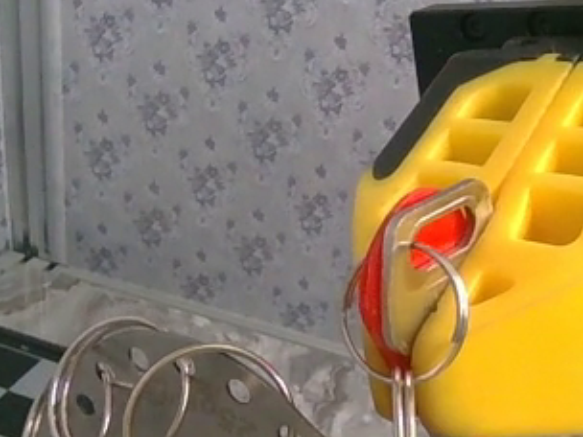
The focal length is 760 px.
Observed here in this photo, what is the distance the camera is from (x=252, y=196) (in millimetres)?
780

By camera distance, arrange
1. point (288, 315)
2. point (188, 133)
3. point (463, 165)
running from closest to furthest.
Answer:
point (463, 165) → point (188, 133) → point (288, 315)

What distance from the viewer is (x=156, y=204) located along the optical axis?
2.697ft

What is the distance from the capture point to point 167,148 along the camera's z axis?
0.789 metres

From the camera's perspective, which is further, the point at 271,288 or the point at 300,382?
the point at 271,288

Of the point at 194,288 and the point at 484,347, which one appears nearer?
the point at 484,347

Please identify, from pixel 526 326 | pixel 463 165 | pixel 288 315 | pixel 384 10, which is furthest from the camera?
pixel 288 315

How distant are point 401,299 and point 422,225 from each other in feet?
0.034

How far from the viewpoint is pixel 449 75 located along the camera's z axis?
0.138m

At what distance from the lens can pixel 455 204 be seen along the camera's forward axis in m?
0.101

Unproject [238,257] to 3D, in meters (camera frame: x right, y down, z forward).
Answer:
(-0.054, 0.042, 0.816)

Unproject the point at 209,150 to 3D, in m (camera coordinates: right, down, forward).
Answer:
(-0.079, -0.068, 0.774)

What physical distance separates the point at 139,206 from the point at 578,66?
738 mm

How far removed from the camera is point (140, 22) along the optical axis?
29.16 inches

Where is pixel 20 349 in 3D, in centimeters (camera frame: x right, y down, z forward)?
(-21.1, 10.4, 62.2)

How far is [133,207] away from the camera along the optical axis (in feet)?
2.735

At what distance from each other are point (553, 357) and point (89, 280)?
741 mm

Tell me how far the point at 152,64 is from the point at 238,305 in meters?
0.271

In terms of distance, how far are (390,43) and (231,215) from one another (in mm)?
250

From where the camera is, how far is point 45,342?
2.069ft

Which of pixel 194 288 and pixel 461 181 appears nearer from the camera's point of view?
pixel 461 181

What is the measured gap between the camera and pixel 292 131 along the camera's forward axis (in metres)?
0.735

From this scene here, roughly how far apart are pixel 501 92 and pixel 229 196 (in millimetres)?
669
